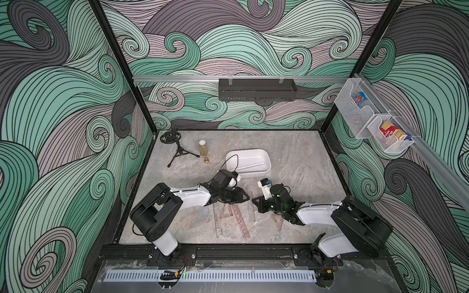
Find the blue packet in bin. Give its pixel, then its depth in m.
(361, 97), 0.848 m
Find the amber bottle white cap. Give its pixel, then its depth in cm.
(203, 146), 103.6 cm
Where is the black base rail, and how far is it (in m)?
(186, 253), 0.751 m
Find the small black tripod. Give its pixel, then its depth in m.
(170, 137), 0.874 m
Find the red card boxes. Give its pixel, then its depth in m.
(388, 128), 0.673 m
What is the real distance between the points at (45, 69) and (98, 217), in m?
0.57
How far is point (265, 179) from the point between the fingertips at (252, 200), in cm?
14.5
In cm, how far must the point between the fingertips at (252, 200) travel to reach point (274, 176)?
19.9
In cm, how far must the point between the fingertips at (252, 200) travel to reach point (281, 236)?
20.3
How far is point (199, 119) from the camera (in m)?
1.24
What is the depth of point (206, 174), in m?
1.01
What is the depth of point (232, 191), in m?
0.79
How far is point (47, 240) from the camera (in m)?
0.54
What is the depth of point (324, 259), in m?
0.65
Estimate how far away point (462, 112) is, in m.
0.53
